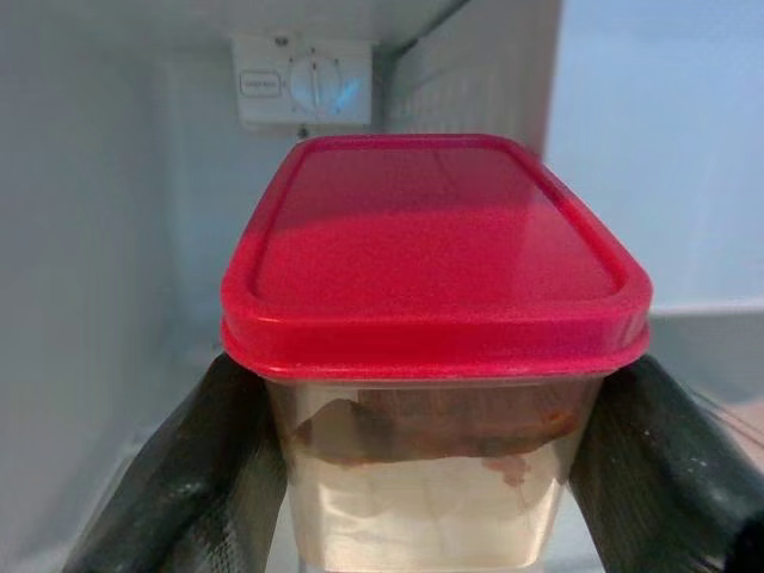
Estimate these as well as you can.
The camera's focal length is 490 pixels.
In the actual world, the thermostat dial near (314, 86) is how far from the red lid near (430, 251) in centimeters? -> about 29.2 centimeters
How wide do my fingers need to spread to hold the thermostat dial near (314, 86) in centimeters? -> about 3.5 centimeters
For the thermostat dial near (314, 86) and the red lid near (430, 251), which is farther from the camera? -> the thermostat dial
